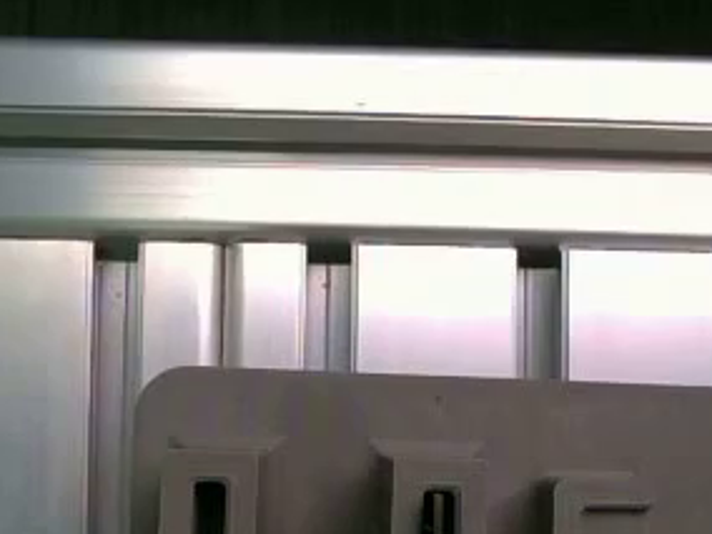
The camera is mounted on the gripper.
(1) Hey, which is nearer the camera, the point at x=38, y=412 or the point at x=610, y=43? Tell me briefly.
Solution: Should be the point at x=38, y=412.
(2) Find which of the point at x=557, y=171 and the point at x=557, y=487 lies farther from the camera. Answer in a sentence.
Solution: That would be the point at x=557, y=171.
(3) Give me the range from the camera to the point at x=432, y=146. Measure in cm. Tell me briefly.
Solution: Approximately 19.4 cm.
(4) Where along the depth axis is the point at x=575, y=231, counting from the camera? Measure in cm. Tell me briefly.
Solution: Somewhere near 19.1 cm.
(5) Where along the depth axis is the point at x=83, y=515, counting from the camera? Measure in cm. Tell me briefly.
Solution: Estimated at 17.6 cm.
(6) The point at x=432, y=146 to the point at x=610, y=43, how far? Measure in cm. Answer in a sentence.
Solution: They're about 93.6 cm apart.
